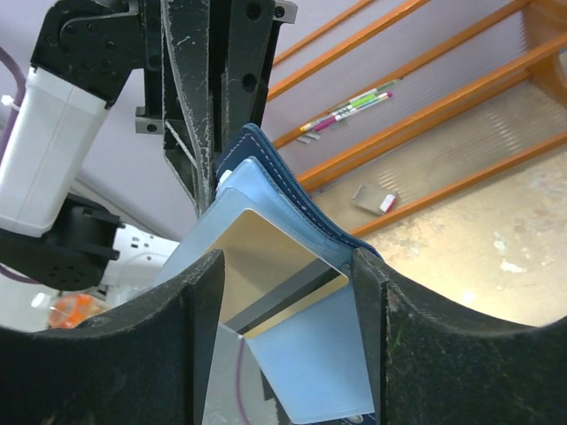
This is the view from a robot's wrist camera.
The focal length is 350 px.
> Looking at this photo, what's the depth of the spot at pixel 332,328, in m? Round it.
Roughly 0.16 m from the viewpoint.
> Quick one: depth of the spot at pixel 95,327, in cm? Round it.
I'd say 7 cm.
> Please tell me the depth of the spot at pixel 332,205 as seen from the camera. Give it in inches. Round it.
28 in or so.
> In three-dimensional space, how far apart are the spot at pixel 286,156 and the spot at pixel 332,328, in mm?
About 531 mm, straight-line.
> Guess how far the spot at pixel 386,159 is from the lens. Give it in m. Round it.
It's about 0.70 m away.
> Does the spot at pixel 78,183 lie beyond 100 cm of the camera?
no
